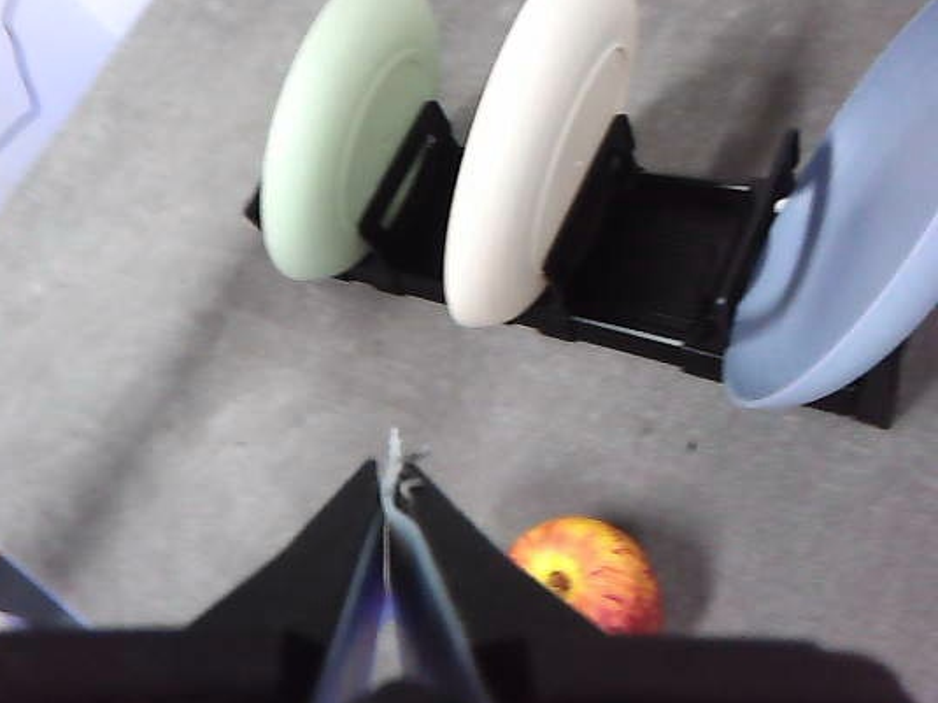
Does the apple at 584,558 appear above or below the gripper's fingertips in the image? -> Below
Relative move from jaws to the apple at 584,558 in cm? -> 8.7 to the right; 15.2 down; 17.7 forward
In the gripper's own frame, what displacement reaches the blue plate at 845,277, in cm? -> 21.3 to the right; 4.0 down; 23.8 forward
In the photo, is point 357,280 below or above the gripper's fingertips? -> Above
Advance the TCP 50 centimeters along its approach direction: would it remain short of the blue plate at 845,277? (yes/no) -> No
